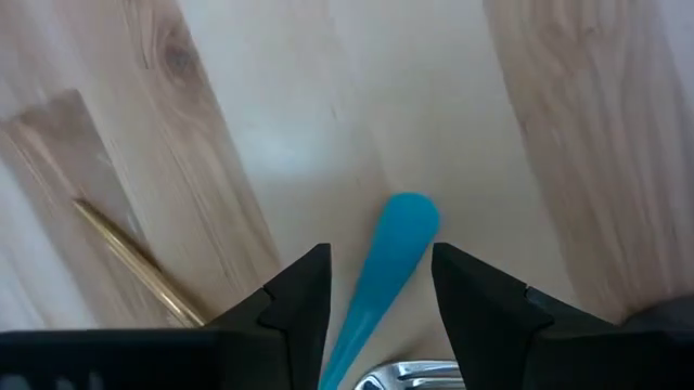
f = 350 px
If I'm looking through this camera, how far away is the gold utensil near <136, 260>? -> Roughly 12.2 cm from the viewpoint.
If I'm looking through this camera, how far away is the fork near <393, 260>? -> Roughly 11.2 cm from the viewpoint.
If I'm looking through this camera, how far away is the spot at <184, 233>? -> Roughly 11.8 cm from the viewpoint.
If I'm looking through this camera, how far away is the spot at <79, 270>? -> Roughly 12.5 cm from the viewpoint.
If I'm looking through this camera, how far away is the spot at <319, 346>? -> Roughly 8.5 cm from the viewpoint.
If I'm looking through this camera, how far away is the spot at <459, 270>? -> Roughly 8.6 cm from the viewpoint.
